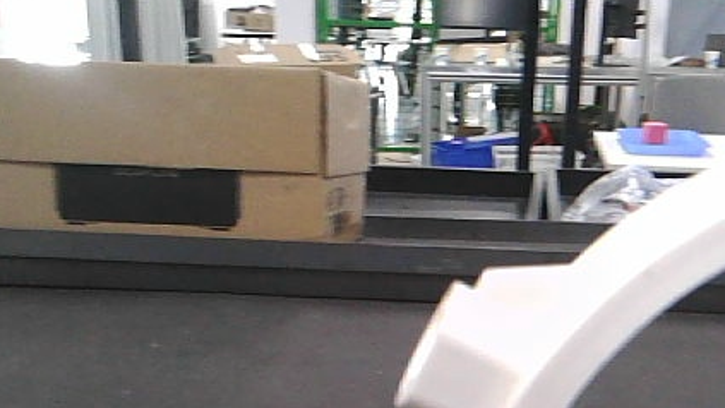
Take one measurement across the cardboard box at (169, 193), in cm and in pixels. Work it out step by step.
True size ≈ 8.0 cm
Edges: (168, 234), (171, 170)
Size in the image = √((171 − 168)² + (234 − 170)²) = 64 px
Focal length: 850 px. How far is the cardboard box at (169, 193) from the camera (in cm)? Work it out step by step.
Distance from the camera = focal length × true size / size in the image = 850 × 8.0 / 64 = 106.2 cm
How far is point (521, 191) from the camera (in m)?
1.628
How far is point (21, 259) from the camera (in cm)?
109.0
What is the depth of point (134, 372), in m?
0.878
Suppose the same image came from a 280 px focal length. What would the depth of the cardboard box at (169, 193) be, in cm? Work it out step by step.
Distance from the camera = focal length × true size / size in the image = 280 × 8.0 / 64 = 35.0 cm
